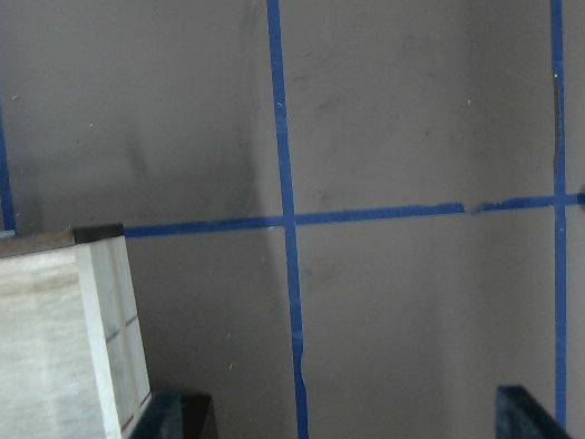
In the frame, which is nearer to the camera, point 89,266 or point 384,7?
point 89,266

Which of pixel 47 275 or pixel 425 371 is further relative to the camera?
pixel 425 371

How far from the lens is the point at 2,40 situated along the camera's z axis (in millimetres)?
432

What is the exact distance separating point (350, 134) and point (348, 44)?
0.075 m

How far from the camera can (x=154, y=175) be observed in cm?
44.8

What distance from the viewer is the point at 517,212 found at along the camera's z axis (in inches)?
17.86

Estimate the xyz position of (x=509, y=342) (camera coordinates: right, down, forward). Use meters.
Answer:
(0.197, 0.112, 0.469)

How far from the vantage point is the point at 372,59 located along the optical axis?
436 mm

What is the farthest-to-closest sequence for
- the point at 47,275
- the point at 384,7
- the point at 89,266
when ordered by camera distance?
the point at 384,7 → the point at 47,275 → the point at 89,266

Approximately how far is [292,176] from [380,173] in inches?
3.01

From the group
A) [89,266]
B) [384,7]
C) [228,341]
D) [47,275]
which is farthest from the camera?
[228,341]

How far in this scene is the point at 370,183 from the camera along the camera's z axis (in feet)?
1.475

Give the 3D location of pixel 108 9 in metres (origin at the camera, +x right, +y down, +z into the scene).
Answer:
(-0.153, -0.175, 0.429)

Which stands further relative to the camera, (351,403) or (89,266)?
(351,403)

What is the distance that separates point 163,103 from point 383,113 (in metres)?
0.188

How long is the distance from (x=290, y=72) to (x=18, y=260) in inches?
9.93

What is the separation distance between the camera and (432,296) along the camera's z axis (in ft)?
1.520

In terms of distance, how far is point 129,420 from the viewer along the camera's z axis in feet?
1.027

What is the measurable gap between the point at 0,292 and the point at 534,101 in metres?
0.438

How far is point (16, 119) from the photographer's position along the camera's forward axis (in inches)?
17.37

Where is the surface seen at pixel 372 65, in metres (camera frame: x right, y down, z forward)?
(0.068, -0.131, 0.436)

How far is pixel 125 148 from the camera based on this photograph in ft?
1.460

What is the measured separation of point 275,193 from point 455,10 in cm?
21.6
